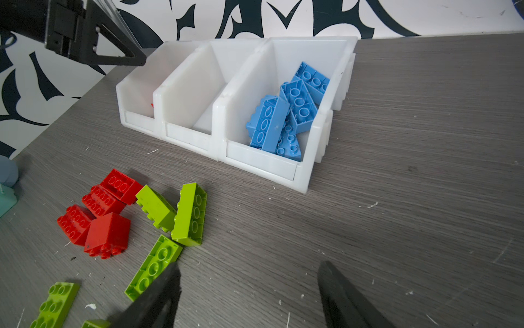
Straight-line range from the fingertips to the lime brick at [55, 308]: two hundred seventy-three millimetres.
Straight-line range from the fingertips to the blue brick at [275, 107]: one hundred seventy millimetres.
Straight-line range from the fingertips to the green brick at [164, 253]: one hundred sixty-six millimetres.
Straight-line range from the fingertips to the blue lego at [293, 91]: two hundred seventeen millimetres.
